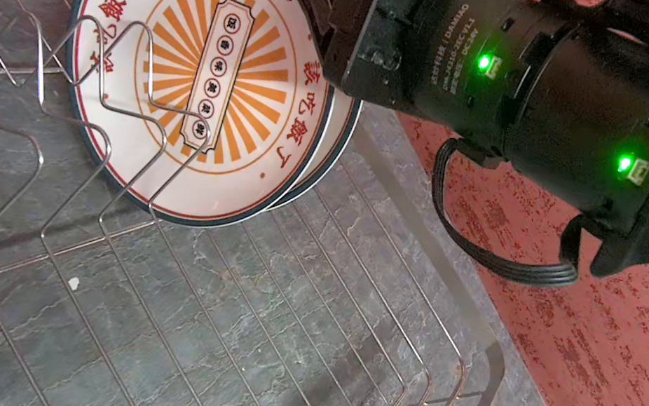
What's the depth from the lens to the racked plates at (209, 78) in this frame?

0.310 m.

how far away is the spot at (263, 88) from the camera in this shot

0.297 m.

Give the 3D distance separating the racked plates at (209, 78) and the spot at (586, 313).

0.537 m.

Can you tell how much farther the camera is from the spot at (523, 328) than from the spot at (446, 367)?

0.170 m.

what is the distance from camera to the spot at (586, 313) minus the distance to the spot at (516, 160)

0.422 m.

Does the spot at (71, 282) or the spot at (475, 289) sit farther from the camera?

The spot at (475, 289).

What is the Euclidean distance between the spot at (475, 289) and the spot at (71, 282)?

0.435 m.

